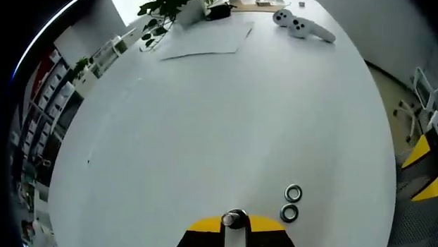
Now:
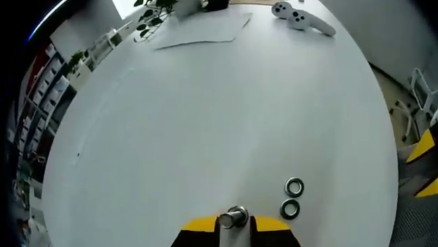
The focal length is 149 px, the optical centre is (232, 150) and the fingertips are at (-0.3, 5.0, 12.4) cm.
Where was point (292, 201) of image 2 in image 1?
[291, 206]
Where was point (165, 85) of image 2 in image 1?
[173, 96]
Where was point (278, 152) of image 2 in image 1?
[279, 159]
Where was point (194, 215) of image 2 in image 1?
[200, 216]
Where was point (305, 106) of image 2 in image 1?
[306, 114]
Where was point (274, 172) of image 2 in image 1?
[277, 177]
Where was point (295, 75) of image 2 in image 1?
[296, 84]
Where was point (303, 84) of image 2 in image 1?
[303, 93]
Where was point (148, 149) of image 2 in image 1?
[158, 157]
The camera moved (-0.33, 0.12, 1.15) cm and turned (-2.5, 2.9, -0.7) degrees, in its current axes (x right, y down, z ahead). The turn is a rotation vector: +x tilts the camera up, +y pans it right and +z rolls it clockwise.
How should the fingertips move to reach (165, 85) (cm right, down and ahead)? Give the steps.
In image 1: (173, 96)
Lens distortion: too large to triangulate
Depth ~ 22.0 cm
Right of the camera ~ -11.6 cm
Down from the camera ~ -11.3 cm
From the fingertips = (right, down, depth) - fingertips = (-11.6, -11.3, 22.0) - (-0.3, 5.0, 12.4) = (-11.3, -16.3, 9.6) cm
Between the fingers? no
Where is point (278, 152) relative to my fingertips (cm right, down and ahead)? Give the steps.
In image 1: (279, 159)
Lens distortion: small
Without the rotation = (279, 159) rotated by (2.5, -2.9, 0.7) degrees = (271, 153)
Parallax in x = 271 - 278 = -7 px, too small to triangulate
Depth ~ 14.8 cm
Right of the camera ~ 4.7 cm
Down from the camera ~ 0.1 cm
From the fingertips = (right, down, depth) - fingertips = (4.7, 0.1, 14.8) - (-0.3, 5.0, 12.4) = (5.0, -4.9, 2.4) cm
Between the fingers? no
